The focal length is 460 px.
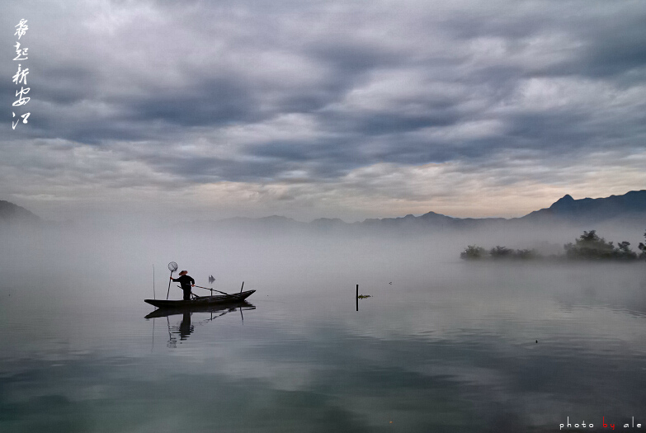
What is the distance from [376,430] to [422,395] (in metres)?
4.57

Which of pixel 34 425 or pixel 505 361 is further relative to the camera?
pixel 505 361

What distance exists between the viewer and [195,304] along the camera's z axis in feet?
173

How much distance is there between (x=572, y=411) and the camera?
1962 centimetres

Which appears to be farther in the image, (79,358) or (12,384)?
(79,358)

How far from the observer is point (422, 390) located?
22.4 metres

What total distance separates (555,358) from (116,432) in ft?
83.3

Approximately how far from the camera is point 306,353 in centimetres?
3081

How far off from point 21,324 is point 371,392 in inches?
1428

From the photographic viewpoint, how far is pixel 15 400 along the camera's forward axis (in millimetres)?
21064

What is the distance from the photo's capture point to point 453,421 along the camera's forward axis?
61.3ft

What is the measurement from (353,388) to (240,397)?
553 centimetres

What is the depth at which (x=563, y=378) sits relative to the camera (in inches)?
962

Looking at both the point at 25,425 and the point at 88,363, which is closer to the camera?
the point at 25,425

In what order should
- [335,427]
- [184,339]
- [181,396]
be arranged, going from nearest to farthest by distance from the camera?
[335,427] → [181,396] → [184,339]

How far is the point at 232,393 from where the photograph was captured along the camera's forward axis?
22.1 m

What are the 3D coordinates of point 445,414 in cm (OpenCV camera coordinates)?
(516, 832, 1936)

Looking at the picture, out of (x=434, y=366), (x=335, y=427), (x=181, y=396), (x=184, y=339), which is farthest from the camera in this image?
(x=184, y=339)

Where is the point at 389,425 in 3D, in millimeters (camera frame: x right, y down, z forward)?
(2638, 8355, 18440)

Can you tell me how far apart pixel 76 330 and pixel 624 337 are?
148 ft

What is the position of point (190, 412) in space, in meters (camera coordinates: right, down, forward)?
(-5.69, 8.43, 19.77)

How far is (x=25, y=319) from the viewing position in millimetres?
45694

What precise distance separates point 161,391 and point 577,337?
3109cm
